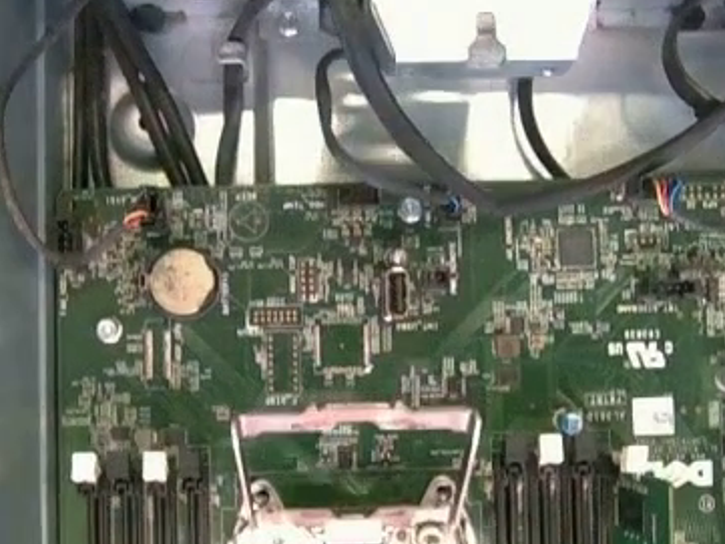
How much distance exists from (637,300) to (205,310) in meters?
0.134

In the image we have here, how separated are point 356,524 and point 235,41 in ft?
0.522

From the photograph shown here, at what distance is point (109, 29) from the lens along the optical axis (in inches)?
10.10

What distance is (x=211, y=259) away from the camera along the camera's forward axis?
0.247 metres

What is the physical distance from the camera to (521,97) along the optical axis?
262 mm

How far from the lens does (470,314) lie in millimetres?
249

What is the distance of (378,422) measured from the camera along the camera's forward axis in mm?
244

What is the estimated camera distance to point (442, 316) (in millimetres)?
249

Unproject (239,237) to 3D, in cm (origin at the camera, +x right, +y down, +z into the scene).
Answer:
(-3.8, -1.0, 24.8)

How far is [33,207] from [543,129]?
0.163 metres

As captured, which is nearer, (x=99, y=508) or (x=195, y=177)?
(x=99, y=508)

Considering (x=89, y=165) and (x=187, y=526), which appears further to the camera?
(x=89, y=165)

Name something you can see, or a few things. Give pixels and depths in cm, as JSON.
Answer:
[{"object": "cpu cover", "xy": [356, 458], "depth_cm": 24.3}]

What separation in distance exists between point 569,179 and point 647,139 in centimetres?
3.8

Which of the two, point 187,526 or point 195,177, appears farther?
point 195,177

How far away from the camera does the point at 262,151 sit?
26.6cm

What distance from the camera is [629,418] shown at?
0.249 meters

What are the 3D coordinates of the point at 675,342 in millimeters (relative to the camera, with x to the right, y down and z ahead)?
(97, 22, 252)
